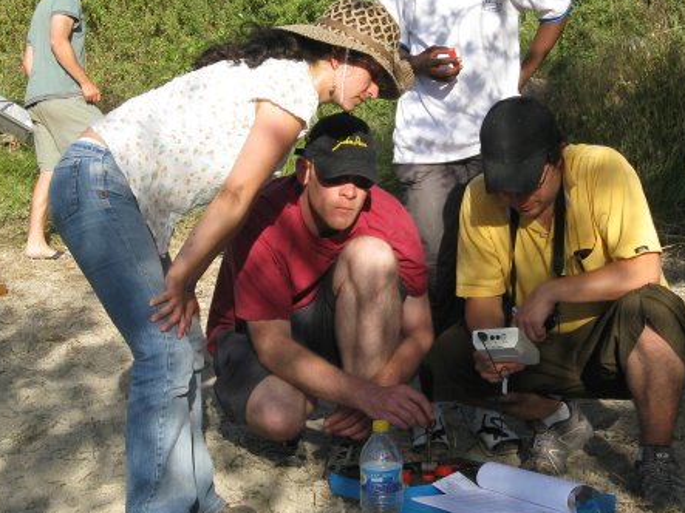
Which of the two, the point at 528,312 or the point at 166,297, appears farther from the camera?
the point at 528,312

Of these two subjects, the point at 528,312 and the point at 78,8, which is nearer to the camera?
the point at 528,312

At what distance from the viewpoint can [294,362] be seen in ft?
13.8

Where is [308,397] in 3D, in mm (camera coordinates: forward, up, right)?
(4275, -461, -110)

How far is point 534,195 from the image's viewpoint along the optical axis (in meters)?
4.17

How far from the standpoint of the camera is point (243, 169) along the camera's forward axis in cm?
341

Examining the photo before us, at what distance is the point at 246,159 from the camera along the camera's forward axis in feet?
11.2

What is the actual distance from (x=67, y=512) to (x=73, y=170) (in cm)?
132

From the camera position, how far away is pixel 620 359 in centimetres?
411

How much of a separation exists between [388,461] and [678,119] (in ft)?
14.3

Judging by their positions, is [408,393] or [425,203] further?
[425,203]

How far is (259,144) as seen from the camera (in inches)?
135

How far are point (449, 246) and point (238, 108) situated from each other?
1.50 meters

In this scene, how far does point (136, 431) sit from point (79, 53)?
4.91m

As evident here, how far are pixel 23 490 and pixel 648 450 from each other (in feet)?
6.83

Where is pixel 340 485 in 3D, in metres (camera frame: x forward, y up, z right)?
(4.27, -0.75, 0.00)

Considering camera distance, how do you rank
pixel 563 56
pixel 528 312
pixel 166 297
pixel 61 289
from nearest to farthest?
pixel 166 297 → pixel 528 312 → pixel 61 289 → pixel 563 56

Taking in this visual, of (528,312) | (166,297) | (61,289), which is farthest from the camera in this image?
(61,289)

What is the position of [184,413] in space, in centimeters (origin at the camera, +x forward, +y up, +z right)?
(369, -44, -44)

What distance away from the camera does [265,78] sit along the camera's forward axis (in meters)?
3.54

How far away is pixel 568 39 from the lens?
9723 millimetres

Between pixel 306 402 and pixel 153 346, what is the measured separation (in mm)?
844

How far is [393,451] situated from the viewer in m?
3.96
